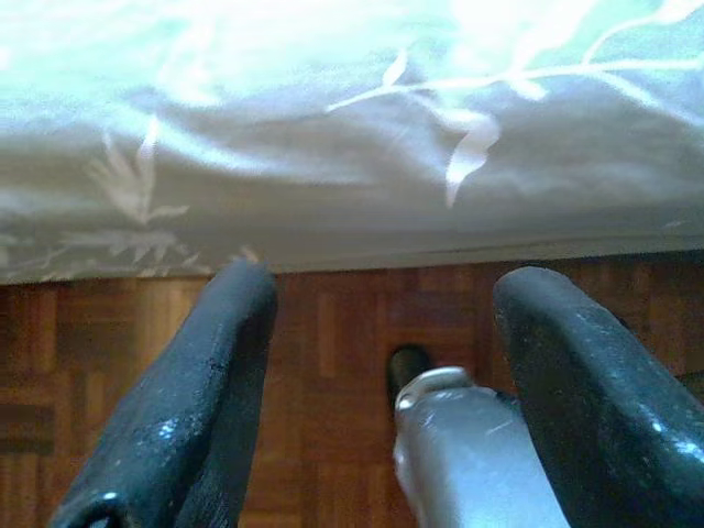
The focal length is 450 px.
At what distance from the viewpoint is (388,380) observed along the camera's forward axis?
66.4 centimetres

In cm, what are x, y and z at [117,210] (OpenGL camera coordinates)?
(-15.4, 3.6, -28.5)

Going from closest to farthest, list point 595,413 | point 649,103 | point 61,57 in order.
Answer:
point 595,413
point 649,103
point 61,57

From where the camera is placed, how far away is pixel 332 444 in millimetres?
665

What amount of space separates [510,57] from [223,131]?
0.156m

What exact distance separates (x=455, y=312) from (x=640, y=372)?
1.987ft

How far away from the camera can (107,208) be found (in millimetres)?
283

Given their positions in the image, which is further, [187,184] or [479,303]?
[479,303]

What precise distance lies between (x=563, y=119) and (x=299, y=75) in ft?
0.458

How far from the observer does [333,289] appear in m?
0.657

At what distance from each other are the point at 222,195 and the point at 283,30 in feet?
0.322

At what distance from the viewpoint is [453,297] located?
0.654 metres

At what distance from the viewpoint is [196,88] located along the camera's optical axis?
9.45 inches

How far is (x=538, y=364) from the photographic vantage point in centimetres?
8.3

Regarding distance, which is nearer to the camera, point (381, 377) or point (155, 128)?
point (155, 128)

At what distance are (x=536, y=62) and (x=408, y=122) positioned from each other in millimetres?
70

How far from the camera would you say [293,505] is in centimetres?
67.3

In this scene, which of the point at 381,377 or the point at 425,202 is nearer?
the point at 425,202

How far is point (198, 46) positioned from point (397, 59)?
0.108m

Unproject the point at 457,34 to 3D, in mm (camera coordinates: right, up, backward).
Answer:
(52, 119, -227)

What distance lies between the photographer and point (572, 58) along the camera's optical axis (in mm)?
221

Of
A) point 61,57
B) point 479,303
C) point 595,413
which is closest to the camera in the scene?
point 595,413

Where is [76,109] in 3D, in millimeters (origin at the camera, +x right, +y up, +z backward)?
(-157, 88, -246)
